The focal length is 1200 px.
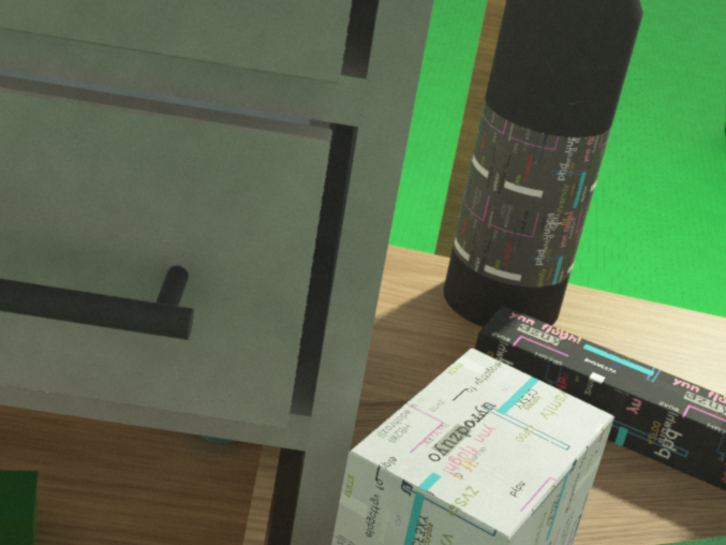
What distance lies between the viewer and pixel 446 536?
448 mm

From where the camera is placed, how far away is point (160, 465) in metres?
0.65

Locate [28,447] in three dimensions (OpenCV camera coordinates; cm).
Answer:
(-18.0, 9.4, 64.8)

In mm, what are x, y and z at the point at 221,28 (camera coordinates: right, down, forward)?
(-45, -78, 387)

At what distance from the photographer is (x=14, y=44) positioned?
406mm

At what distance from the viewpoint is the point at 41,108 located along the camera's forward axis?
404mm

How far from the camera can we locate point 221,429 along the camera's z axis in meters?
0.48

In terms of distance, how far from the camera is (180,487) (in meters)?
0.64

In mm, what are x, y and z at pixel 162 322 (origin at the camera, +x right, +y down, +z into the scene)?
(-67, 17, 403)

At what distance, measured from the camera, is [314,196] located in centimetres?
41.5

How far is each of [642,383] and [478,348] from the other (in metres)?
0.11

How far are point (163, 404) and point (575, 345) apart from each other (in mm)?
384

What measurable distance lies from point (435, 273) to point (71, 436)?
34.6 centimetres

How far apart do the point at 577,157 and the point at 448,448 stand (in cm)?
36.9

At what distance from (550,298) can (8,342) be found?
482 mm

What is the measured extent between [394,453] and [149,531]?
19.8cm

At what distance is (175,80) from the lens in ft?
1.34

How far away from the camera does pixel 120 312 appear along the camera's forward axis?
0.40 m
